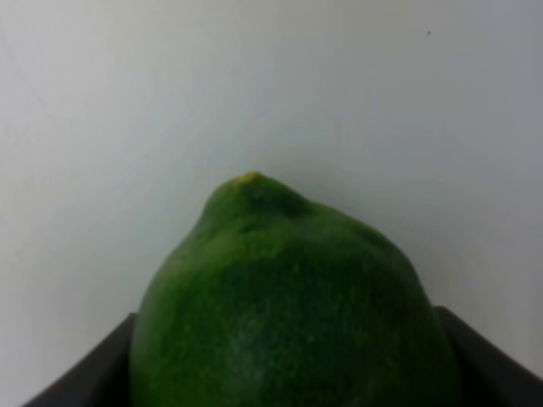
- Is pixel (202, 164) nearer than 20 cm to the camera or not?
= Yes
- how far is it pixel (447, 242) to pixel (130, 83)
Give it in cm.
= 9.6
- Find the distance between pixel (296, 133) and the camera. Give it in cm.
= 13.0
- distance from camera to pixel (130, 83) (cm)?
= 12.1
